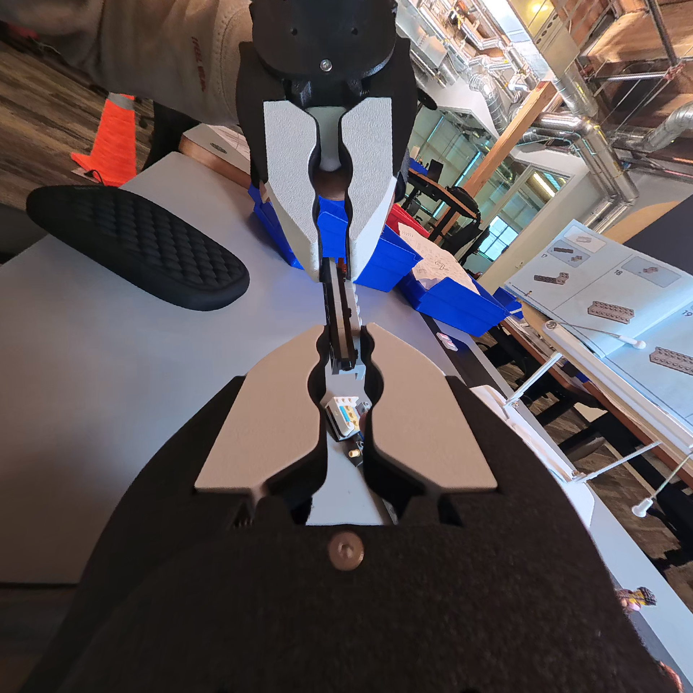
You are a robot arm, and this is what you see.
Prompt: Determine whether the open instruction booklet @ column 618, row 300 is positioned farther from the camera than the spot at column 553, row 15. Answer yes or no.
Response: no

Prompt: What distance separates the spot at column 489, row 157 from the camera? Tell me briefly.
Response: 402.2 cm, roughly.

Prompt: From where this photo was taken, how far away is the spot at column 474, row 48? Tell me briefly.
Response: I'd say 452.4 cm.

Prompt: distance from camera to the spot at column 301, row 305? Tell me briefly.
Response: Somewhere near 39.1 cm.

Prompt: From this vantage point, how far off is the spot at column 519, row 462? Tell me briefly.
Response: 6.8 cm, roughly.

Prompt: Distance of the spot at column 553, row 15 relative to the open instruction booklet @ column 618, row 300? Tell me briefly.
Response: I get 423.3 cm.

